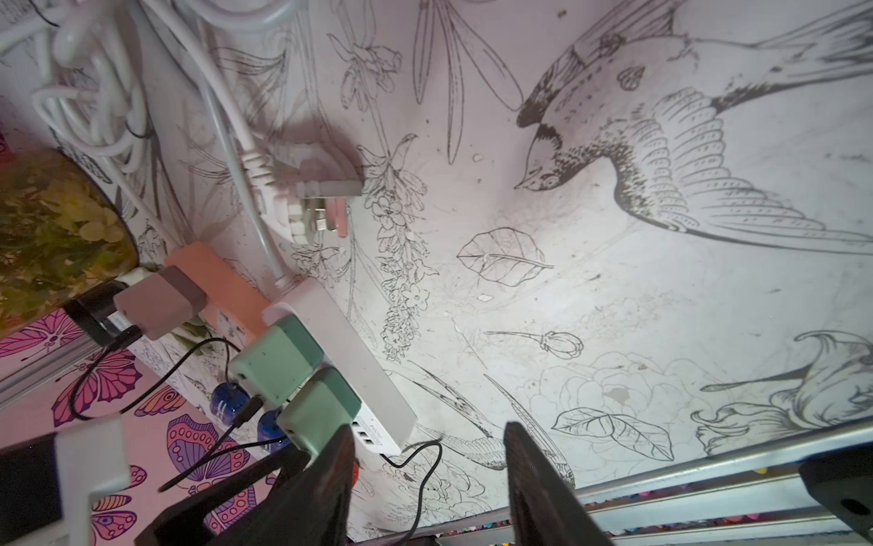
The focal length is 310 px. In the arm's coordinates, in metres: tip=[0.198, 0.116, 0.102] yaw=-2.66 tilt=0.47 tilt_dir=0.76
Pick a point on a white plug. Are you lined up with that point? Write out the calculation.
White plug: pixel (321, 199)
Where the gripper would land: (508, 273)
Gap right in the image ≈ -0.096 m
Gap up in the image ≈ 0.034 m
Image right, in the arm's axes = (cos(yaw), sin(yaw)) = (cos(-2.66), sin(-2.66)) = (-0.886, -0.463)
Image up, in the arm's axes = (-sin(yaw), cos(yaw)) = (0.463, -0.886)
Move = gap right × image right + gap up × image up = -0.096 × (-0.886, -0.463) + 0.034 × (0.463, -0.886) = (0.101, 0.014) m
Target = tip + move = (0.198, 0.116) + (0.101, 0.014) = (0.299, 0.130) m
Length of the move = √(0.101² + 0.014²) = 0.102 m
Lined up (within 0.02 m)? 0.102 ≥ 0.02, so no
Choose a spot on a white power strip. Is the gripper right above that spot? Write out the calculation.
White power strip: pixel (359, 359)
Where the gripper would land: (508, 273)
Gap right in the image ≈ -0.105 m
Gap up in the image ≈ -0.103 m
Image right, in the arm's axes = (cos(yaw), sin(yaw)) = (cos(-2.66), sin(-2.66)) = (-0.886, -0.463)
Image up, in the arm's axes = (-sin(yaw), cos(yaw)) = (0.463, -0.886)
Move = gap right × image right + gap up × image up = -0.105 × (-0.886, -0.463) + (-0.103) × (0.463, -0.886) = (0.045, 0.140) m
Target = tip + move = (0.198, 0.116) + (0.045, 0.140) = (0.243, 0.256) m
Length of the move = √(0.045² + 0.140²) = 0.147 m
Lined up (within 0.02 m)? 0.147 ≥ 0.02, so no
